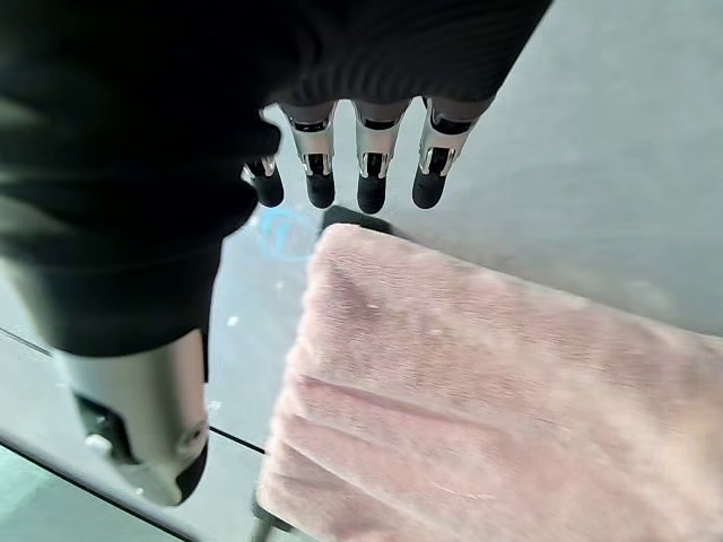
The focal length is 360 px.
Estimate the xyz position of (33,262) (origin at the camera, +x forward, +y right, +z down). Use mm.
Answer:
(58, -51, -4)

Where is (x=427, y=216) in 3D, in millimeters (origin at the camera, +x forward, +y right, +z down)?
(325, 76, -65)

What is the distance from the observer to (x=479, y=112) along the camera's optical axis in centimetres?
11.1

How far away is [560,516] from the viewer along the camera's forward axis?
0.304 meters

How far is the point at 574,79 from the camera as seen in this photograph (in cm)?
26.1

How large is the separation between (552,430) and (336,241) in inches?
9.61

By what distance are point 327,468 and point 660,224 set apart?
0.356 metres

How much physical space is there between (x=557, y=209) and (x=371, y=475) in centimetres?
29.1

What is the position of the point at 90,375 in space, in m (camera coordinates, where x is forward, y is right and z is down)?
(0.070, -0.049, 0.017)

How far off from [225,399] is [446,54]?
49.3 cm

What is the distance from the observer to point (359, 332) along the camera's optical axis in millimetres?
324

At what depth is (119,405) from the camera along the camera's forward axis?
0.241ft

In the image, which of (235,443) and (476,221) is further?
(235,443)

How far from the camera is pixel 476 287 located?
0.295 m

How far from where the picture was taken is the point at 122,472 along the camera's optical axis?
0.083 meters

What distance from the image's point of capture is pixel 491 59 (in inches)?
3.15

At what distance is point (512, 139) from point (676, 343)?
201 millimetres

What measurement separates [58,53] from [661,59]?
1.137ft

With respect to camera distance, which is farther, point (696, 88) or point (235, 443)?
point (235, 443)

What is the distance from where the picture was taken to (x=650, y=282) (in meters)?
0.287

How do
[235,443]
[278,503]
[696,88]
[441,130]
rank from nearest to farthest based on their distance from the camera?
1. [441,130]
2. [696,88]
3. [278,503]
4. [235,443]

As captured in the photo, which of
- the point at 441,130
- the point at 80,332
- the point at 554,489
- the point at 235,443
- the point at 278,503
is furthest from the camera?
the point at 235,443

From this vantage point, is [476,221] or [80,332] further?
[476,221]
